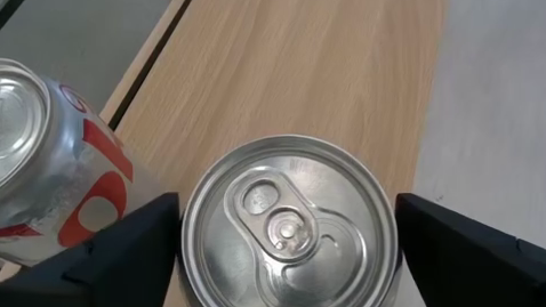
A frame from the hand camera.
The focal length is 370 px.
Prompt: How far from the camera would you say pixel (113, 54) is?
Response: It's about 130.9 cm away.

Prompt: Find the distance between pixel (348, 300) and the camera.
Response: Pixel (348, 300) sits about 8.7 cm away.

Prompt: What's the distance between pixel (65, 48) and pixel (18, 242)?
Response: The distance is about 146.6 cm.

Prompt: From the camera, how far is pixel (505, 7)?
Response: It's 33.8 cm away.

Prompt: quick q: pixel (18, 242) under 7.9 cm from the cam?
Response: no

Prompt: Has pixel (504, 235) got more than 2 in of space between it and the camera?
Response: yes

